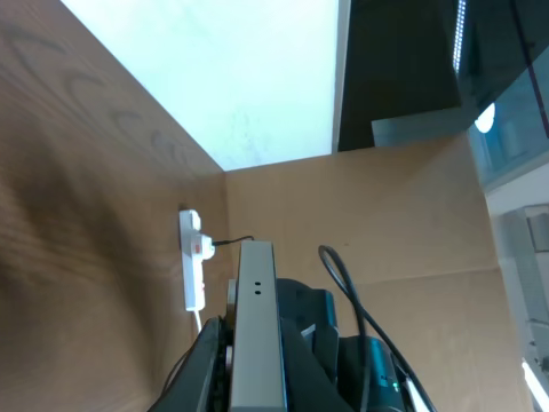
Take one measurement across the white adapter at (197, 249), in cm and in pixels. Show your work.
Physical size: about 21.0 cm
Edges: (194, 210), (202, 308)
Apparent size = sqrt((202 - 194)^2 + (308 - 210)^2) = 98 px
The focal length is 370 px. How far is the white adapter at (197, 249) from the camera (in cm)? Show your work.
Distance = focal length * physical size / apparent size = 370 * 21.0 / 98 = 79.3 cm
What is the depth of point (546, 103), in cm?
267.5
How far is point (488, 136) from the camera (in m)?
3.40
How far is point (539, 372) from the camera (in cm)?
302.0
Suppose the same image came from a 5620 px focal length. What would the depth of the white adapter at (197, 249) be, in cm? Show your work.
Distance = focal length * physical size / apparent size = 5620 * 21.0 / 98 = 1204.3 cm
